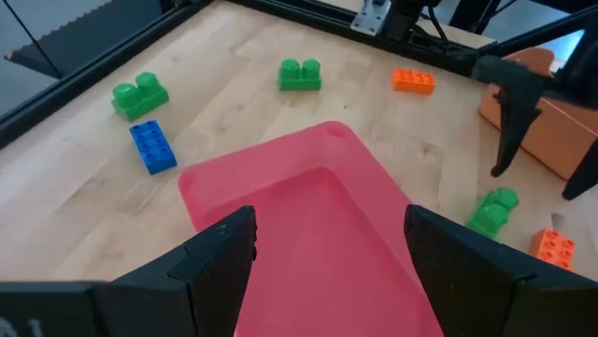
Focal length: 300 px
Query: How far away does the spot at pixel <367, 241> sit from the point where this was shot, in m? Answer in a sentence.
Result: The camera sees the spot at pixel <367, 241> at a depth of 0.323 meters.
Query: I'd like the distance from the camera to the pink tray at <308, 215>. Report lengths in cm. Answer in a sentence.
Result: Along the camera's viewing axis, the pink tray at <308, 215> is 33.4 centimeters out.
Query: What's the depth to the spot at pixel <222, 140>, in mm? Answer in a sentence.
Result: The camera is separated from the spot at pixel <222, 140> by 386 millimeters.
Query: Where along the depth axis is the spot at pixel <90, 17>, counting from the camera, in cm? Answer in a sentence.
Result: The spot at pixel <90, 17> lies at roughly 211.9 centimeters from the camera.
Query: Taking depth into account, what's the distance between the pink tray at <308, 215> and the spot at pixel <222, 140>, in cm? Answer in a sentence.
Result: The direct distance between the pink tray at <308, 215> and the spot at pixel <222, 140> works out to 14.9 centimeters.
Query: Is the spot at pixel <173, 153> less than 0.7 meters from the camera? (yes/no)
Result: Yes.
